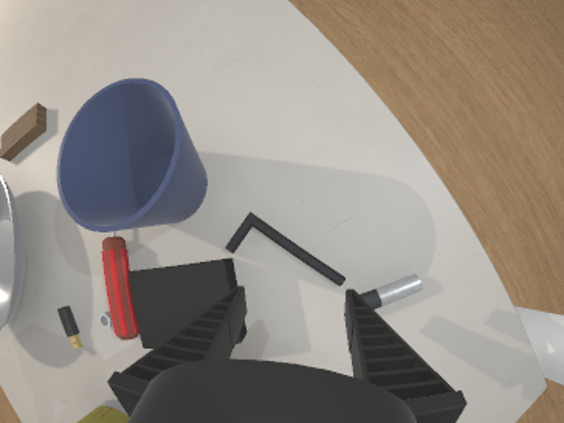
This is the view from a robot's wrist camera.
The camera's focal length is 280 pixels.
Of the block at column 24, row 132 and the battery at column 392, row 292, the one farther from the camera is the block.
Ranking pixel column 546, row 44 and the hex key at column 285, row 244 by depth, the farther comes out as pixel column 546, row 44.
The depth of the screwdriver at column 118, row 287 is 18.5 centimeters.
From where the picture was taken, the plug at column 70, row 326 is about 19.1 centimeters away.
From the viewpoint of this photo, the cup at column 129, row 160 is 19.0 centimeters away.
Of the bowl at column 3, row 250 and the box at column 178, row 296, nearest the camera position is the box.
In this image, the depth of pixel column 81, row 352 is roughly 19.8 centimeters.
